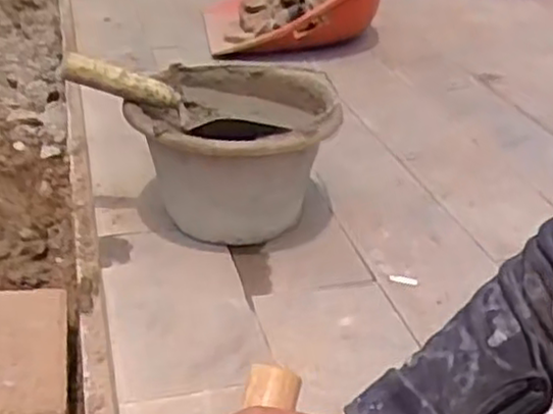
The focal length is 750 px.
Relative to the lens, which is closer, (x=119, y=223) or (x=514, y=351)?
(x=514, y=351)

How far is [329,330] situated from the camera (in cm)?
77.6

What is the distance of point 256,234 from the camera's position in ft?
2.98

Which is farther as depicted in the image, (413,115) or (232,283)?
(413,115)

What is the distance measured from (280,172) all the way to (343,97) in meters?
0.49

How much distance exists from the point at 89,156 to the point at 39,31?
876 mm

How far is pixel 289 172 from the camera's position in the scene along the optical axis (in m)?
0.85

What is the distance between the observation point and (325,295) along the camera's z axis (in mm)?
833

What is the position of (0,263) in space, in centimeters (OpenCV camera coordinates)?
(-36.3, 7.4, 97.7)

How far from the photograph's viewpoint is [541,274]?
400 millimetres

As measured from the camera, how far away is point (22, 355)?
0.72 m

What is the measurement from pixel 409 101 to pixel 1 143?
0.73 m

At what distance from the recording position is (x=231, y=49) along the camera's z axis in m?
1.54

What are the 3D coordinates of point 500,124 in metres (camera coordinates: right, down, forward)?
(0.378, -0.138, 1.281)

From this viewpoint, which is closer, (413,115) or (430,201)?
(430,201)

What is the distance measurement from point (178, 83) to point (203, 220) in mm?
194

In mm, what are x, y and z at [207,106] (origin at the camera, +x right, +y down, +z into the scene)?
(-86, -125, 938)

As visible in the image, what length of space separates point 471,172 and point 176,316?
0.52 m

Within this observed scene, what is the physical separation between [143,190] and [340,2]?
2.080 ft

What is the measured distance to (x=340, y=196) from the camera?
1.02m

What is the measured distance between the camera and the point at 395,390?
0.40m

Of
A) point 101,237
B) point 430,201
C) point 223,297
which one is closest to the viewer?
point 223,297

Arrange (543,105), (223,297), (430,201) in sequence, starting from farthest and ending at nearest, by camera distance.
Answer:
(543,105)
(430,201)
(223,297)
